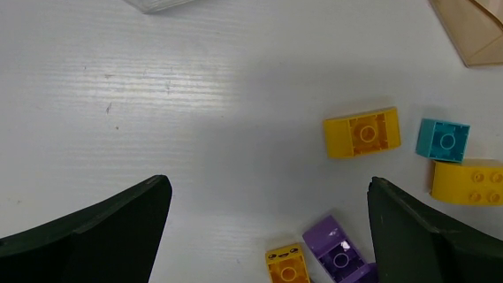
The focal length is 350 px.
Q1. If the small yellow lego at pixel (475, 182) is towed to the left on screen, is it being pulled toward the yellow brick at pixel (367, 133)?
A1. yes

Q2. Is the gripper's left side, from the camera's view, the side facing the yellow brick at pixel (367, 133)?
A2. no

Q3. Pushing the small yellow lego at pixel (475, 182) leftward: does that bring it nearer the image centre?
A3. yes

Q4. After mirroring the image left-to-right, which would appear higher, the yellow brick at pixel (367, 133) or the small yellow lego at pixel (475, 182)?
A4. the yellow brick

